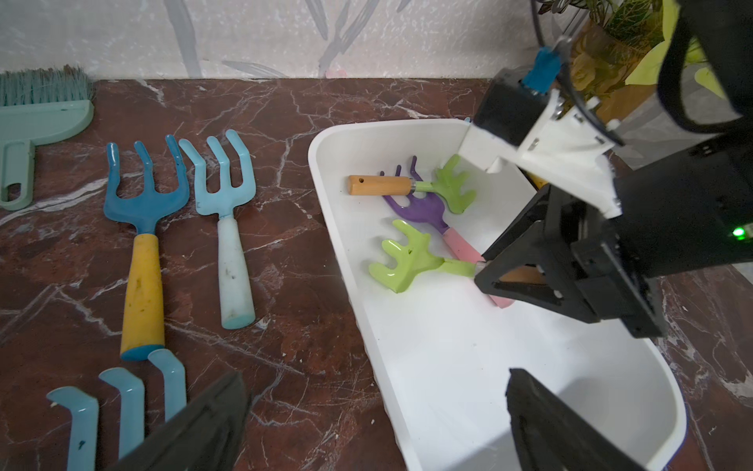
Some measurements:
How far forward along the gripper's pointing direction does the pink handle seen at (464, 251) sit relative to the gripper's fingertips (cm)? Return JSON.
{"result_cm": 20.4}
Gripper needs to go left or right to reach the yellow handle seen at (142, 339)? Return JSON.
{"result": "left"}
How much approach distance remains between the fingertips and the yellow handle seen at (142, 339) (cm)? Return JSON.
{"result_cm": 7.8}
Is the pink handle seen at (464, 251) left or right of the gripper, and by how much (cm)? Return JSON. Use signs: + is right.
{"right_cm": 10.4}
